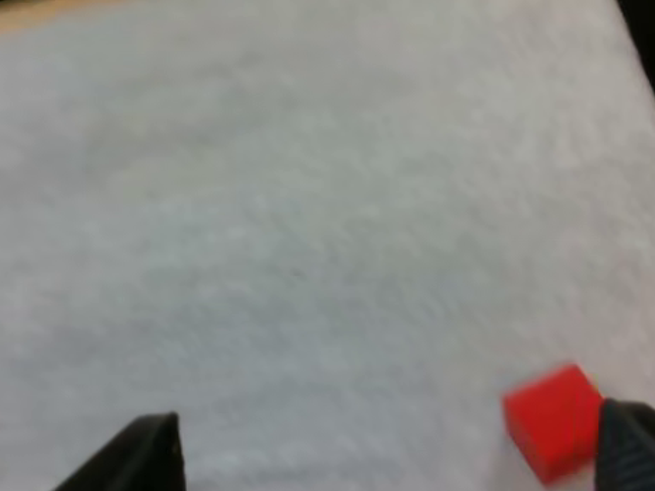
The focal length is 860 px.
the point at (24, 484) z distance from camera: 0.49 m
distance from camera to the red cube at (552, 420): 0.39 m
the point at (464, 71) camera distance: 0.60 m
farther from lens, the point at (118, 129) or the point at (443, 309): the point at (118, 129)
